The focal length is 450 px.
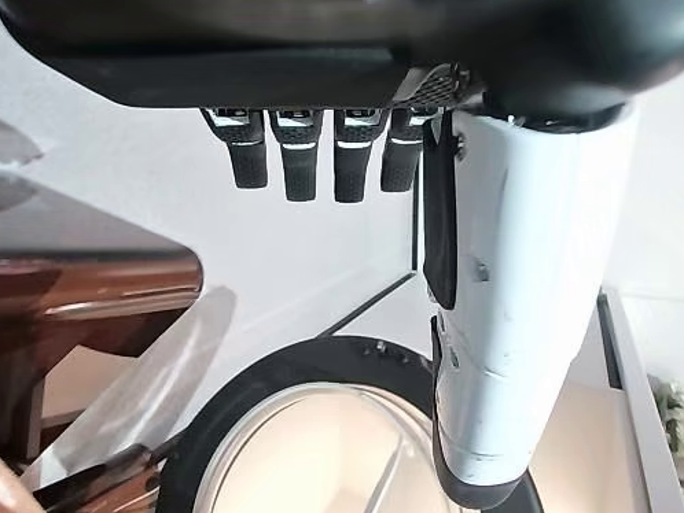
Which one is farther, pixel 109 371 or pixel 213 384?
pixel 213 384

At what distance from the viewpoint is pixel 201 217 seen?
82.3 centimetres

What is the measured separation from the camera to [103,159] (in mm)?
642

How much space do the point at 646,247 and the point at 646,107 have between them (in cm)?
41.2

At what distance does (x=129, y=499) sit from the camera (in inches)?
15.91

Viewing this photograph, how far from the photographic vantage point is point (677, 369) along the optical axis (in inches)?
54.11

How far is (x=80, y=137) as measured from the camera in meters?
0.606

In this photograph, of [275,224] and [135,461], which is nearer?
[135,461]

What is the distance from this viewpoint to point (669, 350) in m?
1.380

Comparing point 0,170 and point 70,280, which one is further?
point 0,170

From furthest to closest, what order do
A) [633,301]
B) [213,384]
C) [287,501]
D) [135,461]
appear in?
[633,301], [213,384], [287,501], [135,461]

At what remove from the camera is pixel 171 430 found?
0.825 meters

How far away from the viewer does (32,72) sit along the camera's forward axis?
0.541 m

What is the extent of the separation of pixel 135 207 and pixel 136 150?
9.2cm

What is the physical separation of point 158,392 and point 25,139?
466 millimetres

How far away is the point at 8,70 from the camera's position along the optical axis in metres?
0.520

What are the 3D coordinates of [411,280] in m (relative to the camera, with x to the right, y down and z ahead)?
(0.266, 0.090, 1.709)

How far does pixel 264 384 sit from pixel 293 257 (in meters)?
0.533

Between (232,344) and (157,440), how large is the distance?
22.3 centimetres

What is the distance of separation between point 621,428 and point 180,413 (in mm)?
794

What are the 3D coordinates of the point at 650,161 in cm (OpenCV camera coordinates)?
(86.7, -27.0, 125.2)

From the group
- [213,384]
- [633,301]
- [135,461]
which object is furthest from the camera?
[633,301]

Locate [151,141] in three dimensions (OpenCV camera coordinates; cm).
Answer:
(-31.0, -18.8, 70.5)
